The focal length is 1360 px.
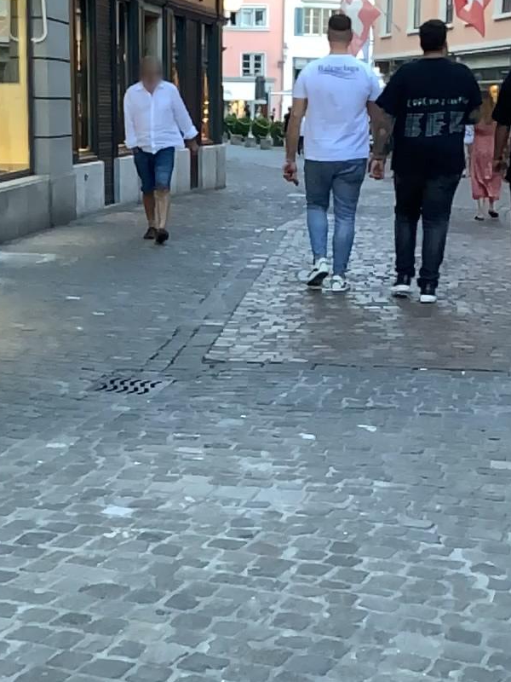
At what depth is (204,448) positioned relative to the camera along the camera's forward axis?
4726 millimetres

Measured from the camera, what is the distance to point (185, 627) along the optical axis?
318 centimetres

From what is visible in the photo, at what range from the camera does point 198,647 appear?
121 inches

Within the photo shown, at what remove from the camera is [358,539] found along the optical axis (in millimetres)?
3834
